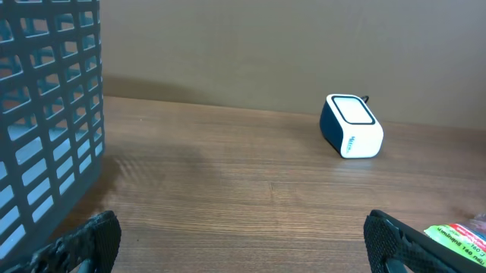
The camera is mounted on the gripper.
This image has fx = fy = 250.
Relative to where the gripper currently aims, the green packet lies 273 mm right and 175 mm down.
Moving straight along its axis, the tool tip reaches the level of the green packet after 151 mm.
